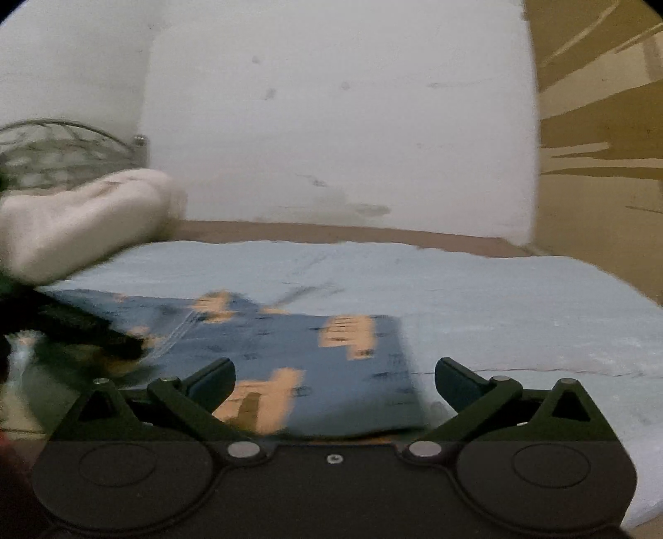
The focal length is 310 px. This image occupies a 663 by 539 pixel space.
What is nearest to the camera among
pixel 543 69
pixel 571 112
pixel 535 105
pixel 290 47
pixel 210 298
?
pixel 210 298

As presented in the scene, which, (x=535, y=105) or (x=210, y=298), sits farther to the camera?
(x=535, y=105)

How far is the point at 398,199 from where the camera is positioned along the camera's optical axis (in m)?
1.432

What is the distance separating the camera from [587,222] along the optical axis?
0.810m

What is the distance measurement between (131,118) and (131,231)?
56.15 inches

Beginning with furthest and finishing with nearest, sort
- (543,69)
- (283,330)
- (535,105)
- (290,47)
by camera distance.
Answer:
(290,47) → (535,105) → (543,69) → (283,330)

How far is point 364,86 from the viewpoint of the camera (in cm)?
129.3

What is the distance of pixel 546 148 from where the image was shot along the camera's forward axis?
109.3 cm

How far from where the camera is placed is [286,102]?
54.77 inches

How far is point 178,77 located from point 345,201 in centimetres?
137.1

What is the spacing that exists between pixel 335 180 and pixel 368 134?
0.930ft

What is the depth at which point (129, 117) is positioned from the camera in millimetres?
1461

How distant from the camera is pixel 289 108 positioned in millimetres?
1399

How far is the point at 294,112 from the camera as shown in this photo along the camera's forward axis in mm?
1401

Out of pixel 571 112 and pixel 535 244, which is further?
pixel 535 244

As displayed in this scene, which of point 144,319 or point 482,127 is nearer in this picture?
point 144,319

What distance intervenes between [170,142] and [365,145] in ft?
3.978

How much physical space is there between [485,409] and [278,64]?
1.779m

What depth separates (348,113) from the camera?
4.439ft

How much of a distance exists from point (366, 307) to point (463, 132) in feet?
4.270

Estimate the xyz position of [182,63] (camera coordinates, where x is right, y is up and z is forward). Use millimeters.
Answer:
(-968, 1402, 1408)

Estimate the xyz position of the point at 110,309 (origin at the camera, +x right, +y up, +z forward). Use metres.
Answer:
(-0.269, -0.030, 0.300)

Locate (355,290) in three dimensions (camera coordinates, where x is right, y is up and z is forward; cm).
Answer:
(2.8, -0.7, 42.6)
